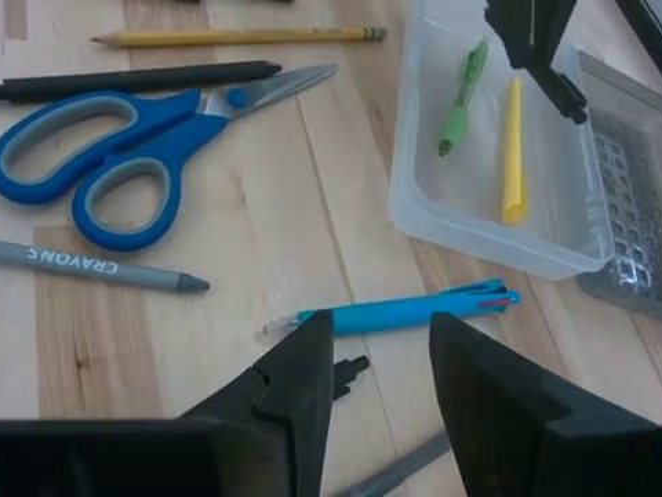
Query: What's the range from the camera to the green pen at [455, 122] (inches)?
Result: 11.5
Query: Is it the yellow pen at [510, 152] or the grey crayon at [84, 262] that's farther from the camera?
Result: yellow pen
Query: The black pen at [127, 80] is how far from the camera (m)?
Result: 0.220
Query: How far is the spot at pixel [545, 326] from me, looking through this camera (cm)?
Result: 26.3
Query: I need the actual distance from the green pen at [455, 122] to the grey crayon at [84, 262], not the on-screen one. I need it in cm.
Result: 22.9
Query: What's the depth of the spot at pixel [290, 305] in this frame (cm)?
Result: 20.8
